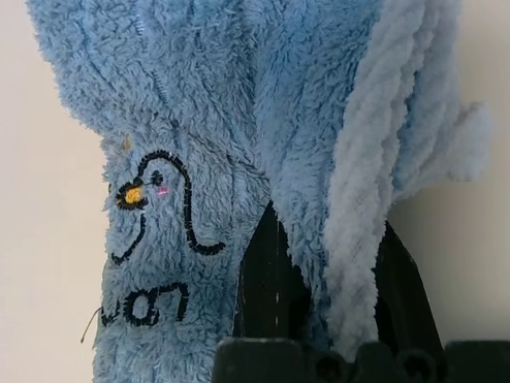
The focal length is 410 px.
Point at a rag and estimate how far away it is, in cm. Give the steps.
Position in the image: (230, 124)
Edge pixels: (108, 184), (488, 129)
Size in pixels = √((488 - 108)² + (184 - 129)²) = 384 px
Physical size ≈ 10.4 cm
Depth = focal length · physical size / size in pixels = 410 · 10.4 / 384 = 11.1 cm
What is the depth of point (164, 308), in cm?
10.6
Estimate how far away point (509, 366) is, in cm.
6.0
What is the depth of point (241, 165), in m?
0.115
